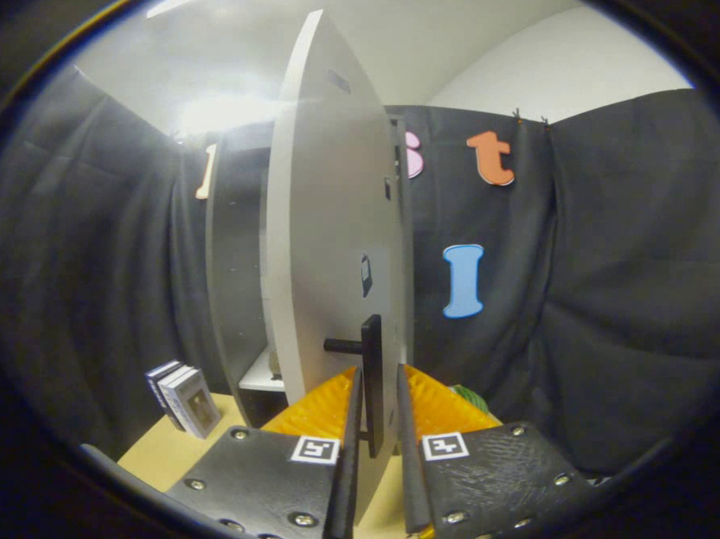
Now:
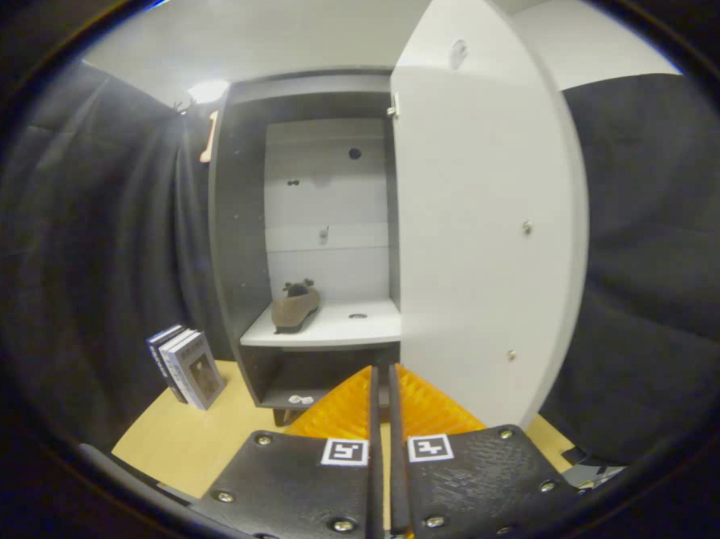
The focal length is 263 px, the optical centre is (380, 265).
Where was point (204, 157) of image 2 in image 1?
[200, 193]
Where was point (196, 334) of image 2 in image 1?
[193, 370]
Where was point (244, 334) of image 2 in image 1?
[242, 378]
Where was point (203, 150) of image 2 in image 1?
[199, 186]
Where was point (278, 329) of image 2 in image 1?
[275, 375]
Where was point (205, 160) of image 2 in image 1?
[202, 197]
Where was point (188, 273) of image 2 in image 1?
[184, 308]
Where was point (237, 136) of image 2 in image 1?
[233, 185]
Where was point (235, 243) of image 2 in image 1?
[232, 293]
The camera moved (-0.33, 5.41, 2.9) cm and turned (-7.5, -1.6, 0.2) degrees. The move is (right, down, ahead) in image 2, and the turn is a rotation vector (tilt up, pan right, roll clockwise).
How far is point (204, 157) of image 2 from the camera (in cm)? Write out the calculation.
Same point in image 1: (200, 193)
Lens distortion: too large to triangulate
Depth by eye: about 84.0 cm
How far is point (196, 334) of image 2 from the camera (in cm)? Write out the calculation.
Same point in image 1: (193, 370)
Lens distortion: too large to triangulate
Depth by eye: about 59.0 cm
